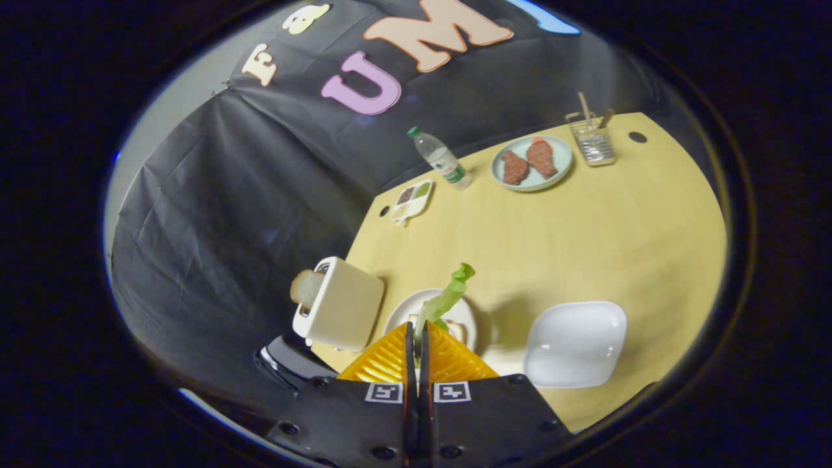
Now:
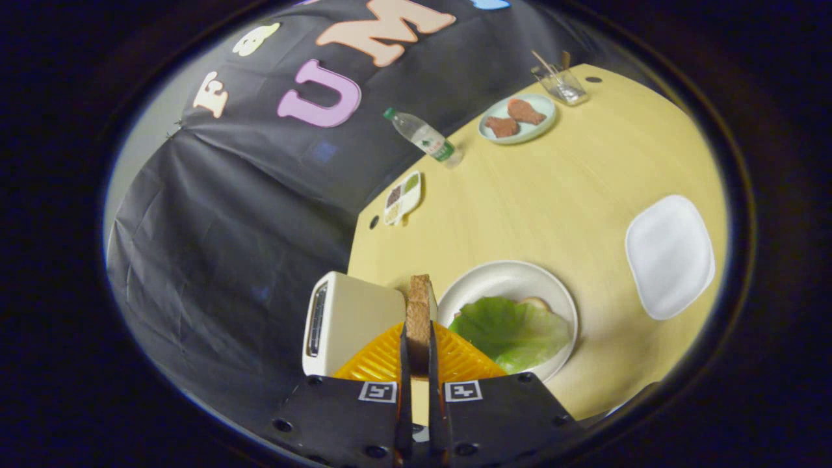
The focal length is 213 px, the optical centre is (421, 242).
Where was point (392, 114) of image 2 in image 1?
[415, 133]
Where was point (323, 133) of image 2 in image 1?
[360, 119]
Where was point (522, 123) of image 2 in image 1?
[533, 170]
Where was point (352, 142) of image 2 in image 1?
[386, 133]
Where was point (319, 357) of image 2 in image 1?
[308, 318]
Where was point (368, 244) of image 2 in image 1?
[373, 230]
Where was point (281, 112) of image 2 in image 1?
[324, 92]
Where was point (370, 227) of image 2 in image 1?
[380, 215]
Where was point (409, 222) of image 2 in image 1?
[409, 225]
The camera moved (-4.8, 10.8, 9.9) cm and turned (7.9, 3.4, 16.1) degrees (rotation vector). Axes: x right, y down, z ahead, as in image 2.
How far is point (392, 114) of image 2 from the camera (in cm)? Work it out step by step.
Match in image 1: (415, 133)
Lens distortion: too large to triangulate
Depth ≈ 38.6 cm
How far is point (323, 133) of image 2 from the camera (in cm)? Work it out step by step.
Match in image 1: (360, 119)
Lens distortion: too large to triangulate
Depth ≈ 68.1 cm
